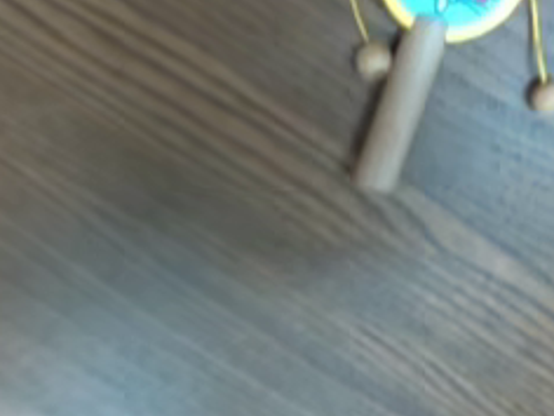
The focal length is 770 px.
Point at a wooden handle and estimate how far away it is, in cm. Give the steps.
Pixel: (407, 88)
Edge pixels: (370, 192), (432, 19)
Size in pixels = sqrt((432 - 370)**2 + (192 - 19)**2) = 184 px
Real size ~ 5.8 cm
Distance from the camera = focal length * real size / size in pixels = 770 * 5.8 / 184 = 24.3 cm
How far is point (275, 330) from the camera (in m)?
0.299
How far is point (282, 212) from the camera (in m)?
0.284
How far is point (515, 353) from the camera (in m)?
0.294
